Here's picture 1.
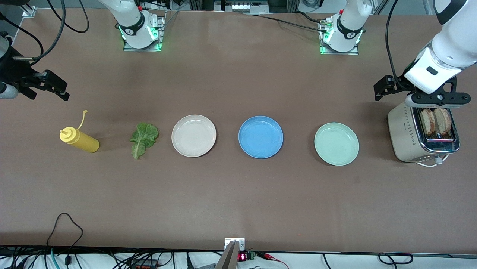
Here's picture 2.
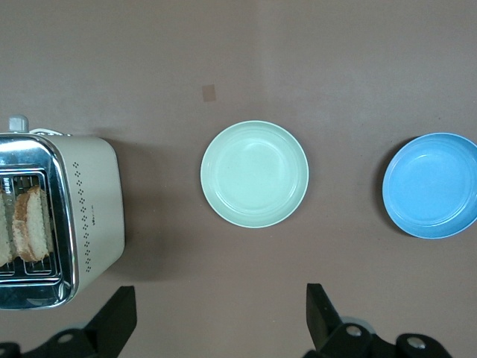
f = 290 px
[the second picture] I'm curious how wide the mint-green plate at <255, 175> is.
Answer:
0.199 m
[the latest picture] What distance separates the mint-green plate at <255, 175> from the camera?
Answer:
Maybe 0.552 m.
